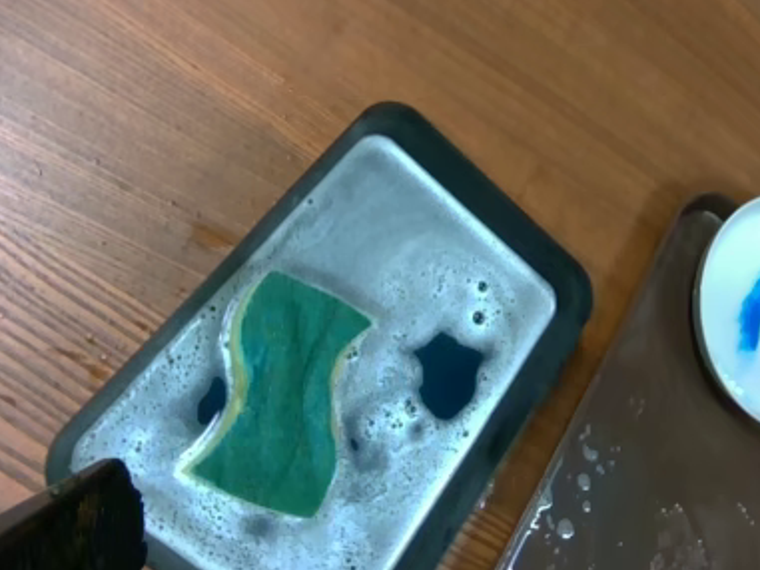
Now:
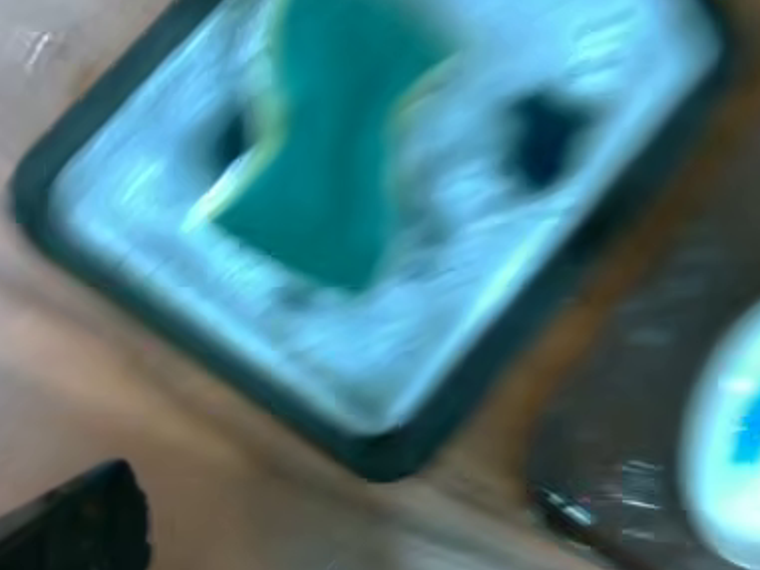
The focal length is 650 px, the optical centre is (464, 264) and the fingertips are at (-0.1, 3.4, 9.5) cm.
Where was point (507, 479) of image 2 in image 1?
out of view
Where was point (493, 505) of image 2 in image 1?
out of view
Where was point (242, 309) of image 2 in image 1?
[214, 542]
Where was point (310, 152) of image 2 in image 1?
[264, 408]
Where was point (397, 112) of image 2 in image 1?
[331, 370]
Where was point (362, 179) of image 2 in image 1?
[306, 424]
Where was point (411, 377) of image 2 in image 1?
out of view
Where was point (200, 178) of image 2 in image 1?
[184, 437]
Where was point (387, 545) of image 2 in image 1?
out of view
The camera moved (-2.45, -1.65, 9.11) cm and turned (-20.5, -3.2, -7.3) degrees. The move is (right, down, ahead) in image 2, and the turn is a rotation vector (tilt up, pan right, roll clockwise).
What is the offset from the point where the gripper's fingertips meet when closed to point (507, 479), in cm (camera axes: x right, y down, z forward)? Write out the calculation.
Match in image 1: out of view, so can't triangulate
Estimated depth ~ 32.9 cm
Right of the camera = (x - centre x) * depth / focal length = (507 - 464) * 32.9 / 650 = 2.2 cm
Down from the camera = (y - centre y) * depth / focal length = (479 - 264) * 32.9 / 650 = 10.9 cm
From the fingertips = (right, down, depth) - fingertips = (2.2, 10.9, 32.9) - (-0.1, 3.4, 9.5) = (2.3, 7.5, 23.4) cm
Is that point where the fingertips would close? no
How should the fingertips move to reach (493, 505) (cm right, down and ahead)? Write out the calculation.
Match in image 1: out of view, so can't triangulate
Estimated depth ~ 33.0 cm
Right of the camera = (x - centre x) * depth / focal length = (493 - 464) * 33.0 / 650 = 1.5 cm
Down from the camera = (y - centre y) * depth / focal length = (505 - 264) * 33.0 / 650 = 12.2 cm
From the fingertips = (right, down, depth) - fingertips = (1.5, 12.2, 33.0) - (-0.1, 3.4, 9.5) = (1.6, 8.8, 23.5) cm
Is that point where the fingertips would close? no
